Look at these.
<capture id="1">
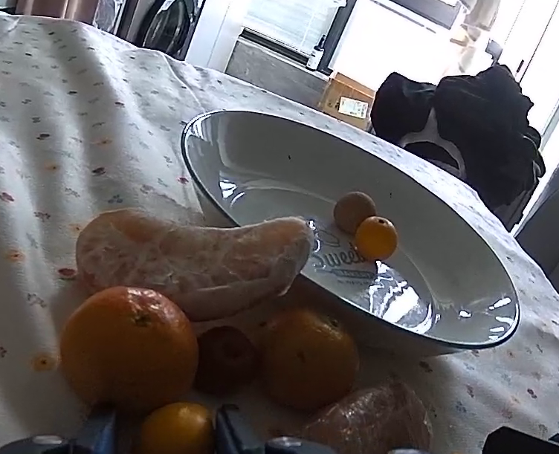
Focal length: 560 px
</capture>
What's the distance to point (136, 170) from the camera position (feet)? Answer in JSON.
{"answer_ft": 0.9}
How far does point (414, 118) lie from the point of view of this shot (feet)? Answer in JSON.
{"answer_ft": 4.2}
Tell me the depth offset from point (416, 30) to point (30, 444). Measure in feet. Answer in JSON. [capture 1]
{"answer_ft": -8.3}
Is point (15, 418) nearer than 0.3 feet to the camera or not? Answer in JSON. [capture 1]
{"answer": false}
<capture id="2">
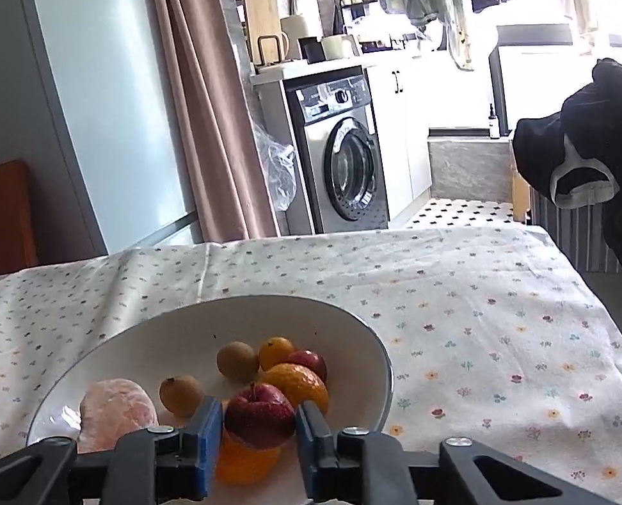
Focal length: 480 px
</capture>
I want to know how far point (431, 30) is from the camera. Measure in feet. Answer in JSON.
{"answer_ft": 6.7}
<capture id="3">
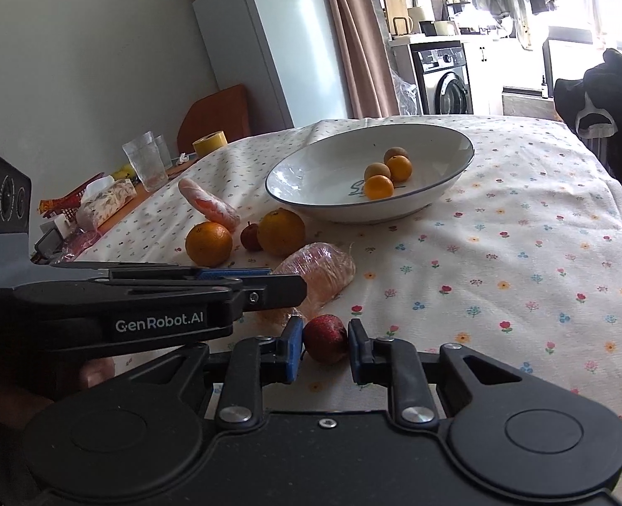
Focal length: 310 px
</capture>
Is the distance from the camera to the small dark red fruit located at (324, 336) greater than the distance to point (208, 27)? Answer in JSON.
{"answer": false}
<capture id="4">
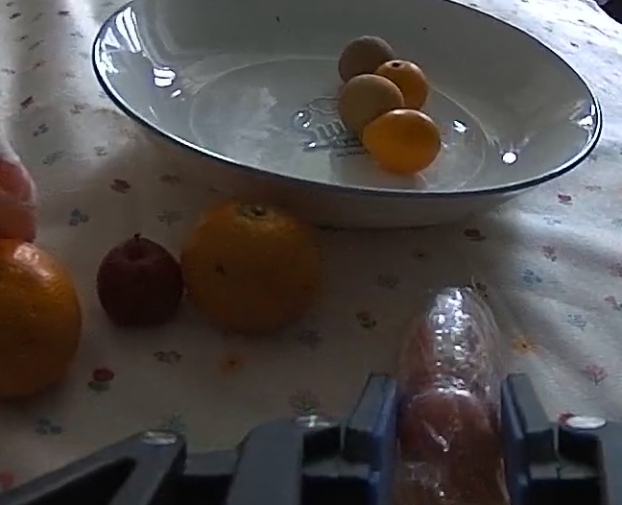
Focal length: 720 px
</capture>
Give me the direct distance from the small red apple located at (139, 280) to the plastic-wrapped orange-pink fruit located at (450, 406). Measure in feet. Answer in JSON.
{"answer_ft": 0.3}
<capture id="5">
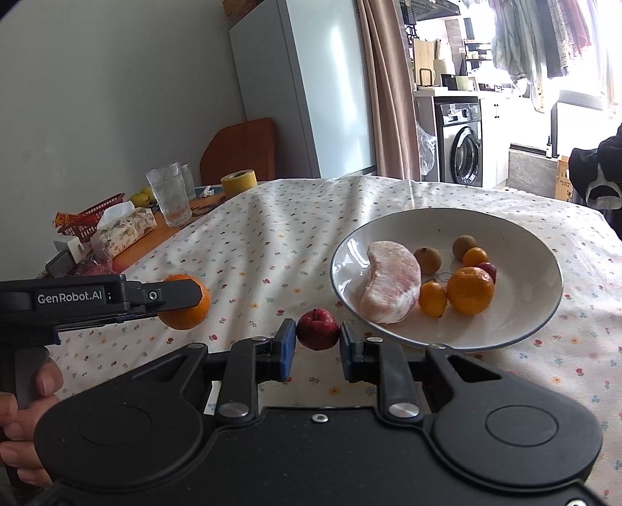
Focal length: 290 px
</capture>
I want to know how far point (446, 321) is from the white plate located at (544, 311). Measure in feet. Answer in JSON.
{"answer_ft": 0.3}
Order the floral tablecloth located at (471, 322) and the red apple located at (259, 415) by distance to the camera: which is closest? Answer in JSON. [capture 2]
{"answer": "red apple"}
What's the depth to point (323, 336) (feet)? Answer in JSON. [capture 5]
{"answer_ft": 0.4}
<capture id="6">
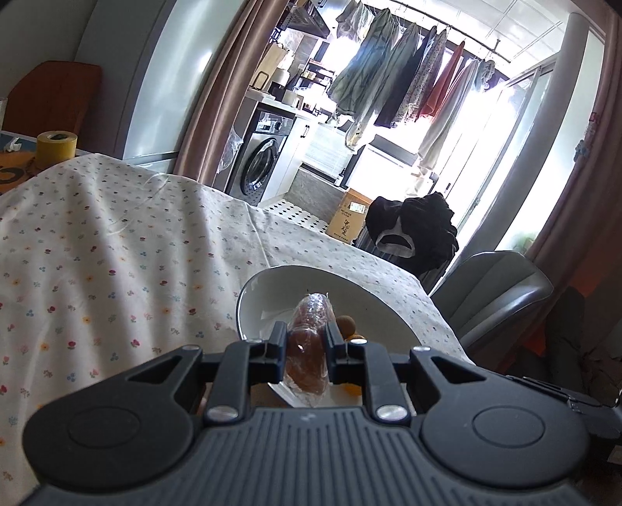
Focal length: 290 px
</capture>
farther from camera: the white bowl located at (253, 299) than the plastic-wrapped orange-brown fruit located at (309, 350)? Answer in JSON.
{"answer": true}
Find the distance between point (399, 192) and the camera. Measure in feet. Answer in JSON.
{"answer_ft": 8.3}
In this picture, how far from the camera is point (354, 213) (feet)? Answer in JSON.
{"answer_ft": 7.9}
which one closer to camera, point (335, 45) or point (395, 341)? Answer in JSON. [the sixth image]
{"answer": "point (395, 341)"}
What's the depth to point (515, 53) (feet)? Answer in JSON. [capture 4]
{"answer_ft": 1.0}
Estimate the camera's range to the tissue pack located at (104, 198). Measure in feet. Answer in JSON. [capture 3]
{"answer_ft": 1.8}
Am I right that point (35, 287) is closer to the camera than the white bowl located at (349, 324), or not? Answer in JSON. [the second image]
{"answer": false}
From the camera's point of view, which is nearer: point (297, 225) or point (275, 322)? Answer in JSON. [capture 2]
{"answer": "point (275, 322)"}
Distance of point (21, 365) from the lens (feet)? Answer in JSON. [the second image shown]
{"answer_ft": 1.2}
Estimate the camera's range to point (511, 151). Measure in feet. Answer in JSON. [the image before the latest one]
{"answer_ft": 6.9}
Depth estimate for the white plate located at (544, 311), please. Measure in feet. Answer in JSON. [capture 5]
{"answer_ft": 0.5}
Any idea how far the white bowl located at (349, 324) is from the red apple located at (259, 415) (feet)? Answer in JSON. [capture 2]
{"answer_ft": 0.5}
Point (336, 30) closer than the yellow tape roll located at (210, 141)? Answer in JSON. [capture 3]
{"answer": false}
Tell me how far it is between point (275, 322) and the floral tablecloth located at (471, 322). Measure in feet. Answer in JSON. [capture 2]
{"answer_ft": 0.4}
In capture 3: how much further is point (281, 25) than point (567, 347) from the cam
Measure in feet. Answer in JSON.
{"answer_ft": 2.7}
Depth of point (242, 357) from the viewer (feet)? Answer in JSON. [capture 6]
{"answer_ft": 0.3}
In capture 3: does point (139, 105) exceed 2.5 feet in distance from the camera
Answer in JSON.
{"answer": true}
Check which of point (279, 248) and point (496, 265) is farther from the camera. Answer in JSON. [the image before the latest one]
{"answer": "point (279, 248)"}
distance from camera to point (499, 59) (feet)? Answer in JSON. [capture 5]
{"answer_ft": 4.4}
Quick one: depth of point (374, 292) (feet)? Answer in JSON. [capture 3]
{"answer_ft": 0.6}
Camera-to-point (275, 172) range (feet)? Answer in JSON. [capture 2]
{"answer_ft": 5.2}
